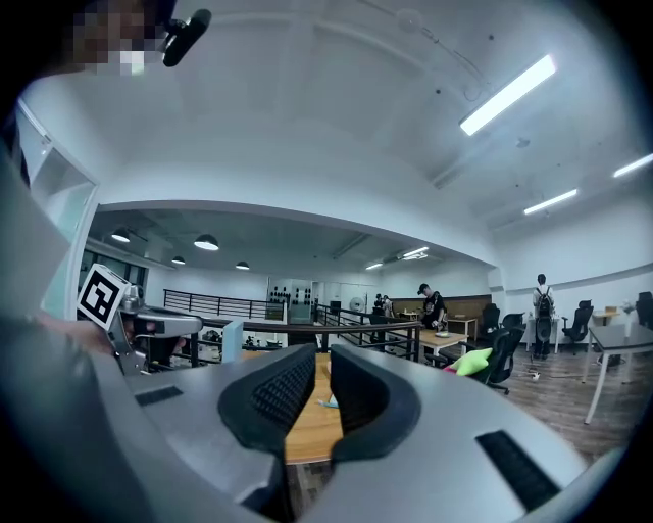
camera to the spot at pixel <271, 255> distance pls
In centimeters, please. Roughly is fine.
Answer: Approximately 607 centimeters.
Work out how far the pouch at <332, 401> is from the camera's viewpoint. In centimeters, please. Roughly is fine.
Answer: Roughly 59 centimeters.
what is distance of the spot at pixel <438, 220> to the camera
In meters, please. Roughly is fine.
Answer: It's 2.23 meters away.
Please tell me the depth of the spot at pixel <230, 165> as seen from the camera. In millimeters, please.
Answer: Its depth is about 1384 millimeters.
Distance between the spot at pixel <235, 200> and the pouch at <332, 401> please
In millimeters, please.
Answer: My estimate is 1774 millimeters.
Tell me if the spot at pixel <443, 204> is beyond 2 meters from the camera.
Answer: yes
